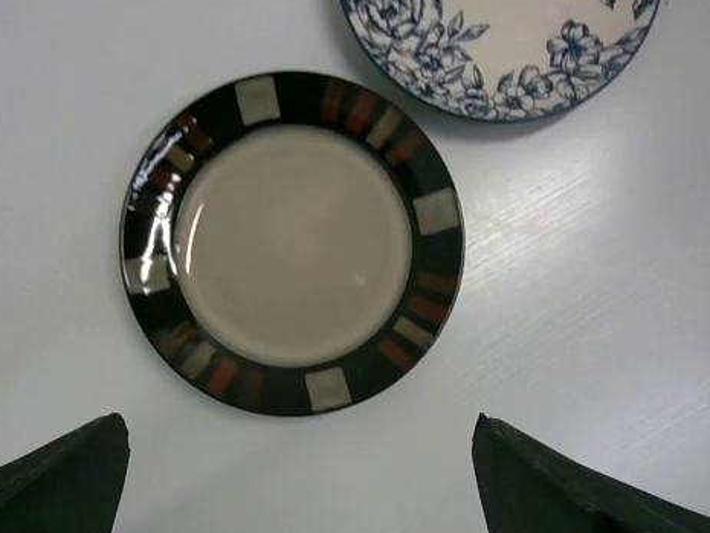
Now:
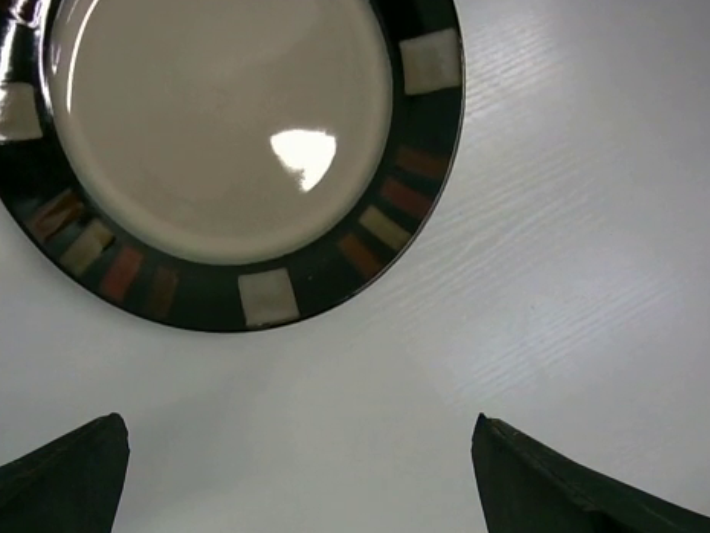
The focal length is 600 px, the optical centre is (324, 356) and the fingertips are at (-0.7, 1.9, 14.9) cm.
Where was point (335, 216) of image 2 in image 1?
[375, 326]
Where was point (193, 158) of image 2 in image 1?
[270, 292]
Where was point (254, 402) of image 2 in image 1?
[322, 473]
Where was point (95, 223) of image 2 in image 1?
[204, 343]
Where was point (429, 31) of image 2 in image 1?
[431, 191]
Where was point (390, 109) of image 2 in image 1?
[410, 247]
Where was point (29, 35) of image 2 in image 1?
[162, 225]
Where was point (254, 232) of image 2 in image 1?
[315, 342]
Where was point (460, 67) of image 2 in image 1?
[458, 213]
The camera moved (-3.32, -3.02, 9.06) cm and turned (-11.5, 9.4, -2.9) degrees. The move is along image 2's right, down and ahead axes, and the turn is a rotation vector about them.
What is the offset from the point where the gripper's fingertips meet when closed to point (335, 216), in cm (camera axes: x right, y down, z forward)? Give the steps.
In image 1: (375, 326)
Lens distortion: small
With the camera's turn undone = (375, 326) rotated by (11.5, -9.4, 2.9) degrees = (281, 202)
Parallax in x = 281 - 335 = -54 px
Pixels from centre = 281 - 324 = -43 px
Depth = (focal length * move right - pixels from centre * move ahead) / parallax = (600 * (-3.32) - (-43) * 9.06) / (-54) = (-1992 - (-389.58)) / (-54) = -1602.42 / (-54) = 29.7 cm
Right of the camera = (x - centre x) * depth / focal length = (335 - 324) * 29.7 / 600 = 0.5 cm
Down from the camera = (y - centre y) * depth / focal length = (216 - 356) * 29.7 / 600 = -6.9 cm
Offset = (right, down, depth) - fingertips = (0.5, -6.9, 29.7) - (-0.7, 1.9, 14.9) = (1.2, -8.8, 14.8) cm
Between the fingers? no
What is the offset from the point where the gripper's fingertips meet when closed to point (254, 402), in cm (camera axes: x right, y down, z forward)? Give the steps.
In image 1: (322, 473)
Lens distortion: small
With the camera's turn undone = (322, 473) rotated by (11.5, -9.4, 2.9) degrees = (220, 349)
Parallax in y = 349 - 402 = -53 px
Pixels from centre = 349 - 356 = -7 px
Depth = (focal length * move down - pixels from centre * move ahead) / parallax = (600 * (-3.02) - (-7) * 9.06) / (-53) = (-1812 - (-63.42)) / (-53) = -1748.58 / (-53) = 33.0 cm
Right of the camera = (x - centre x) * depth / focal length = (254 - 324) * 33.0 / 600 = -3.9 cm
Down from the camera = (y - centre y) * depth / focal length = (402 - 356) * 33.0 / 600 = 2.5 cm
Offset = (right, down, depth) - fingertips = (-3.9, 2.5, 33.0) - (-0.7, 1.9, 14.9) = (-3.2, 0.6, 18.1) cm
Between the fingers? no
